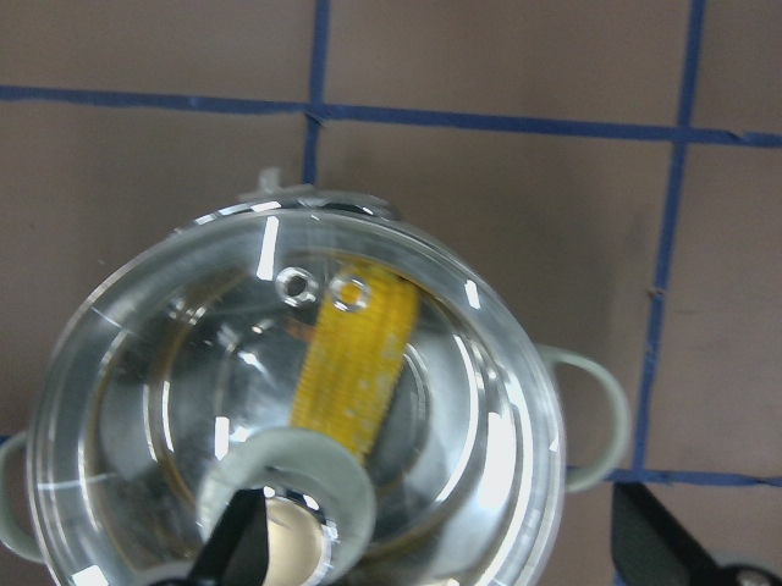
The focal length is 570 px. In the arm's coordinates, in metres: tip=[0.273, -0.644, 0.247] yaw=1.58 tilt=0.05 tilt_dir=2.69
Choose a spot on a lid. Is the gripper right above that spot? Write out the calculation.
Lid: at (321, 318)
Where the gripper would land: (408, 366)
Gap right in the image ≈ -0.048 m
Gap up in the image ≈ 0.034 m
Image right, in the arm's axes = (cos(yaw), sin(yaw)) = (cos(1.58), sin(1.58)) = (-0.009, 1.000)
Image up, in the arm's axes = (-sin(yaw), cos(yaw)) = (-1.000, -0.009)
Move = gap right × image right + gap up × image up = -0.048 × (-0.009, 1.000) + 0.034 × (-1.000, -0.009) = (-0.034, -0.048) m
Goal = tip + move = (0.273, -0.644) + (-0.034, -0.048) = (0.239, -0.692) m
Length of the move = √((-0.034)² + (-0.048)²) = 0.059 m
Lined up (within 0.02 m)? 0.059 ≥ 0.02, so no
